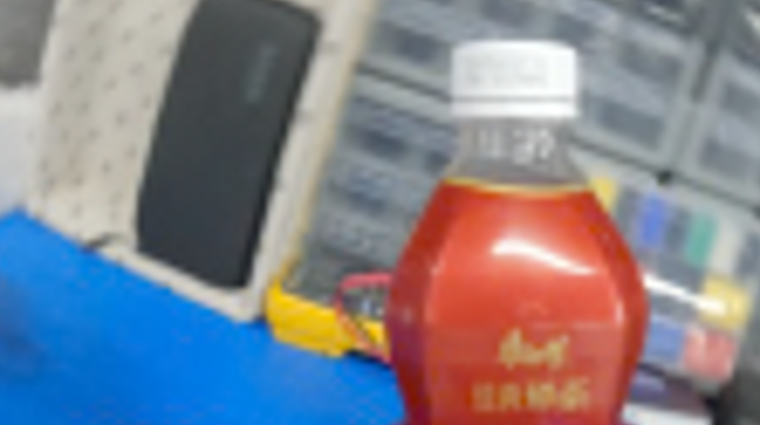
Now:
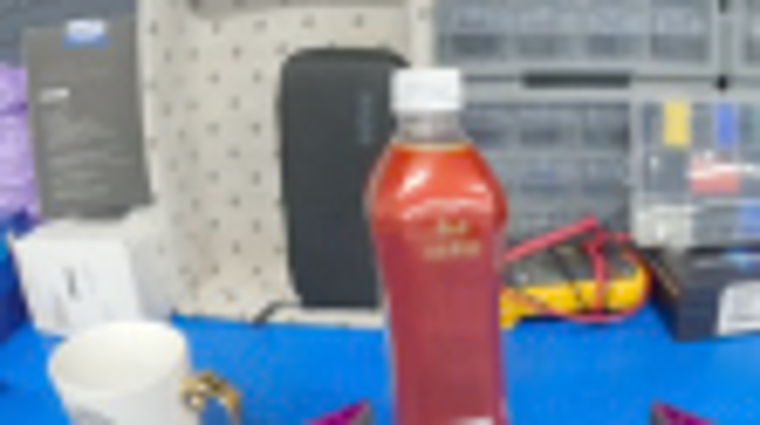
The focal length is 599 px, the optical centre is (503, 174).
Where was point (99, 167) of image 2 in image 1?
[13, 32]
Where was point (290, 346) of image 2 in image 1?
[106, 283]
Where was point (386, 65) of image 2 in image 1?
[309, 27]
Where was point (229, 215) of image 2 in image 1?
[110, 132]
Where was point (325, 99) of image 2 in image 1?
[227, 38]
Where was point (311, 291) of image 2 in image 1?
[147, 236]
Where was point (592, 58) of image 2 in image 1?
hidden
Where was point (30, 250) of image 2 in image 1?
out of view
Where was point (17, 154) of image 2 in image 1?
out of view
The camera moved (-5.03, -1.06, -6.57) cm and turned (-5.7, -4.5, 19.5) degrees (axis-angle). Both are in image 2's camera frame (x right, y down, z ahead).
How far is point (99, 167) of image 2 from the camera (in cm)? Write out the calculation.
In image 1: (13, 32)
Lens distortion: too large to triangulate
Estimated depth ≈ 49.1 cm
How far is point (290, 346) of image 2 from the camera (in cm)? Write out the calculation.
In image 1: (106, 283)
Lens distortion: too large to triangulate
Estimated depth ≈ 45.8 cm
